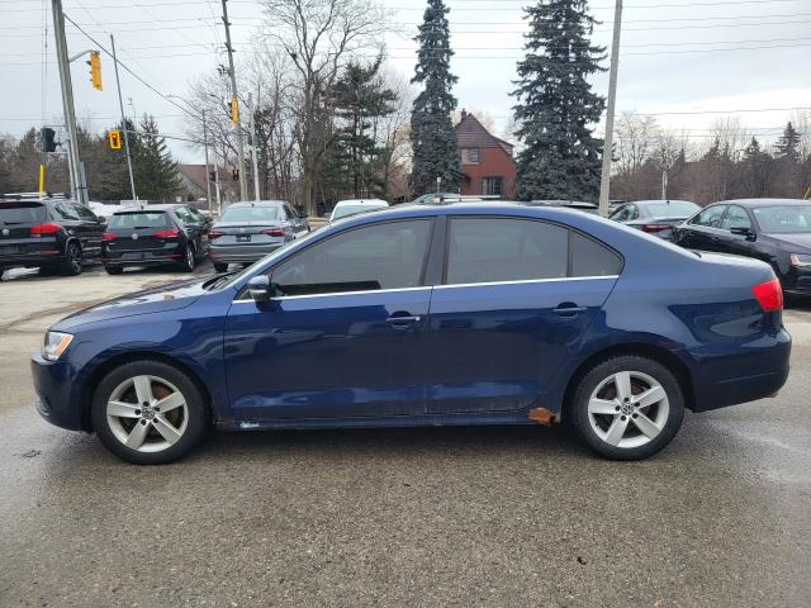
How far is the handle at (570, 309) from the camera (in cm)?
324.0
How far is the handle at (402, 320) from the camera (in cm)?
323.0
